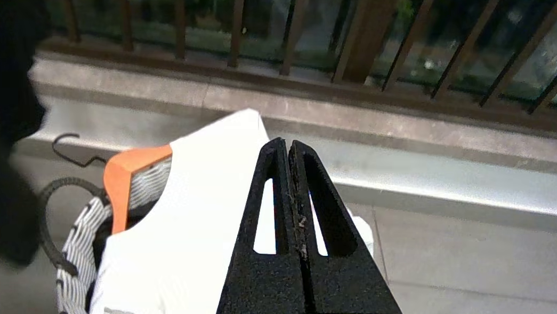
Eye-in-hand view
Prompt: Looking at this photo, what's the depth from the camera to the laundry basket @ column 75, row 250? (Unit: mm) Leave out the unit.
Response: 484

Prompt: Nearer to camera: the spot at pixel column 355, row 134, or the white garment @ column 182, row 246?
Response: white garment @ column 182, row 246

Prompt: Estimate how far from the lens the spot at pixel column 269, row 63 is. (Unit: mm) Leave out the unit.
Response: 869

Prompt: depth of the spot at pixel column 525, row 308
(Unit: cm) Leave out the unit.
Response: 91.4

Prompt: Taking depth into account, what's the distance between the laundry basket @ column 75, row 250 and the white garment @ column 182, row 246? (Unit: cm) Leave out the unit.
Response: 15.7

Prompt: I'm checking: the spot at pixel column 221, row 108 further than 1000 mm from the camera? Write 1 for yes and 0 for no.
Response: 0

